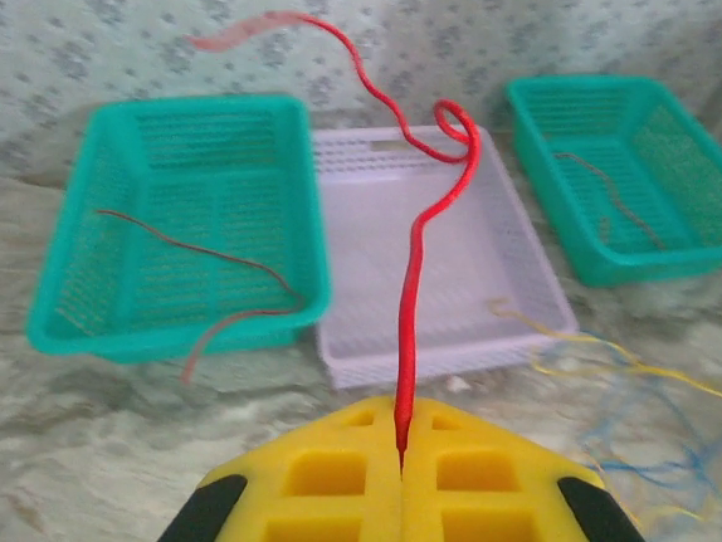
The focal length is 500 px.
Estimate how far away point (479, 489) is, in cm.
7.2
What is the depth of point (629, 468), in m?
0.489
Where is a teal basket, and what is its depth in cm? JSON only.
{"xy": [214, 171], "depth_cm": 68.7}
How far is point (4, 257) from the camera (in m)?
0.580
